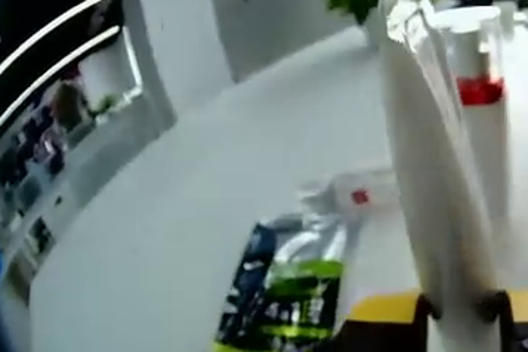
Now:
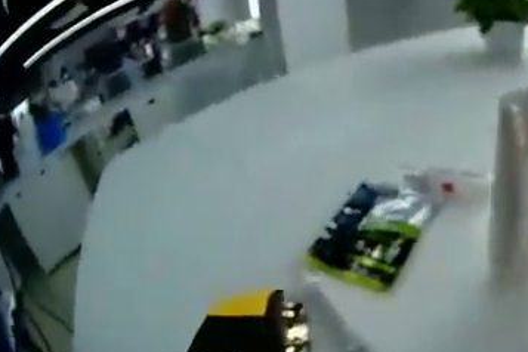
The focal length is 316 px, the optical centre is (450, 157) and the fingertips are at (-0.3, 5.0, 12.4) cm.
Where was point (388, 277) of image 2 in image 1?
[320, 344]
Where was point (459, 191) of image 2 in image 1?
[375, 199]
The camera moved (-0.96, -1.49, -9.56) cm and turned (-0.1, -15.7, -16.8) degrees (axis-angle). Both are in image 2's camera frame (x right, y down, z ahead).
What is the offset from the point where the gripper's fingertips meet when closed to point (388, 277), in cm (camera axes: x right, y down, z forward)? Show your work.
Match in image 1: (320, 344)
Lens distortion: too large to triangulate
Depth ≈ 29.2 cm
Right of the camera ≈ -6.2 cm
Down from the camera ≈ 11.8 cm
From the fingertips = (right, down, depth) − fingertips = (-6.2, 11.8, 29.2) − (-0.3, 5.0, 12.4) = (-5.9, 6.8, 16.8) cm
Between the fingers? no
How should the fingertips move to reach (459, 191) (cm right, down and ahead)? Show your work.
Match in image 1: (375, 199)
Lens distortion: small
Corrected for the turn = (375, 199) rotated by (0.1, 15.7, 16.8) degrees = (453, 187)
Parallax in x = 453 − 459 = -6 px, too small to triangulate
Depth ≈ 39.3 cm
Right of the camera = (x − centre x) × depth / focal length = (459 − 450) × 39.3 / 316 = 1.1 cm
Down from the camera = (y − centre y) × depth / focal length = (191 − 157) × 39.3 / 316 = 4.2 cm
From the fingertips = (right, down, depth) − fingertips = (1.1, 4.2, 39.3) − (-0.3, 5.0, 12.4) = (1.4, -0.8, 26.9) cm
Between the fingers? no
